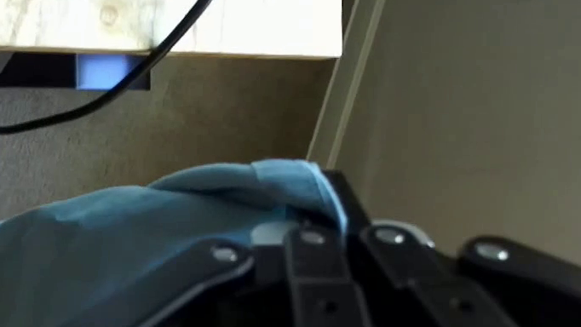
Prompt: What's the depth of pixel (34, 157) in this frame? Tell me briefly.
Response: That's 1.181 m.

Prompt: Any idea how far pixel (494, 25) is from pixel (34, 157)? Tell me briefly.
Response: roughly 0.858 m

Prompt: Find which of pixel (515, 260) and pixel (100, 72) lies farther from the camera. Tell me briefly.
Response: The farther one is pixel (100, 72).

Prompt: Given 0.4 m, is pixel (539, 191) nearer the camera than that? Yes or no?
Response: no

